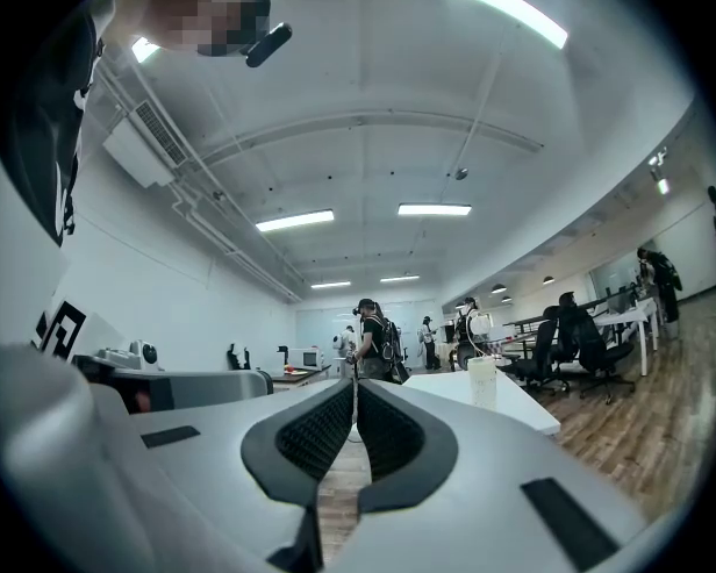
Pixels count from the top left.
> Kindly provide the distance between the table at (502, 406) and pixel (491, 234).
4.06 metres
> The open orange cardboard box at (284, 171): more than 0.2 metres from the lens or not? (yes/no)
I can't spot any open orange cardboard box.
> Locate the cup with one point.
(481, 380)
